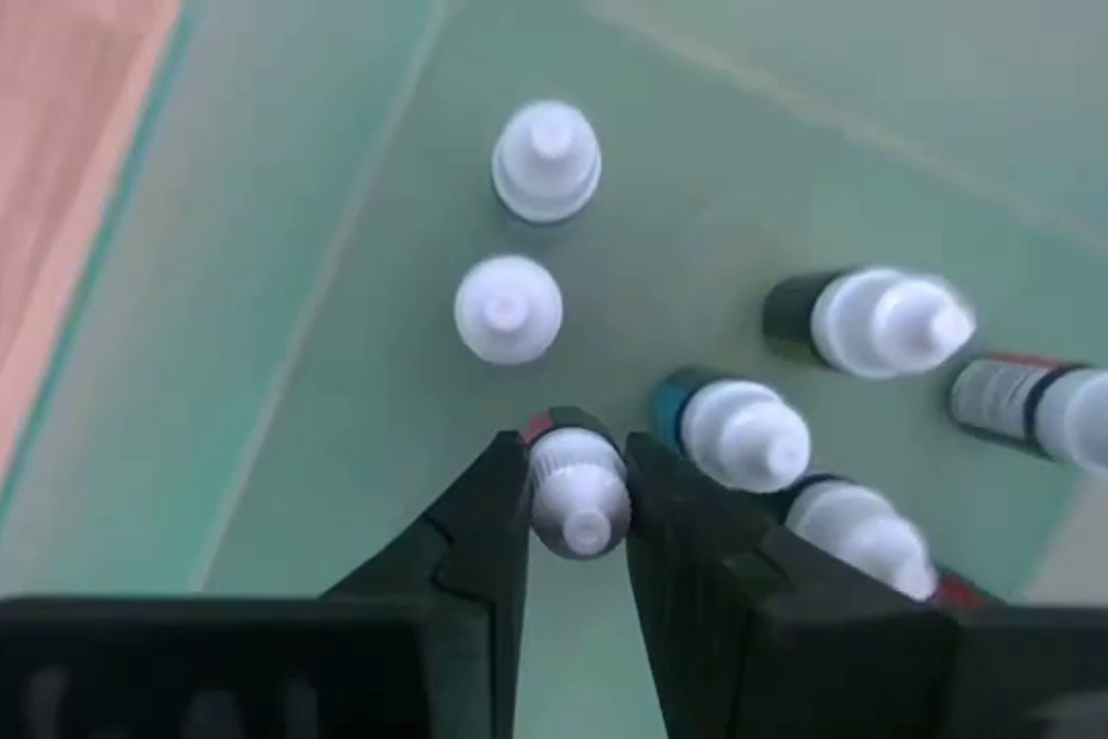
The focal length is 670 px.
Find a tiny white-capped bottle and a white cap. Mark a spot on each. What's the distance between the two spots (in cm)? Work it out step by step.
Tiny white-capped bottle: pixel (1082, 413), depth ≈ 11.1 cm
White cap: pixel (507, 296), depth ≈ 10.1 cm
Difference across the image ≈ 9.9 cm
Depth difference = 11.1 - 10.1 = 1.0 cm
Straight-line distance = sqrt(difference across the image^2 + depth difference^2) = sqrt(9.9^2 + 1.0^2) = 10.0 cm
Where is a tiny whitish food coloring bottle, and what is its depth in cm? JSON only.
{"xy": [877, 321], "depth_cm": 10.4}
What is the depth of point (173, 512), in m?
0.15
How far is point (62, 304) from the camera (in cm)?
14.5
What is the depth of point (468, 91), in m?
0.14
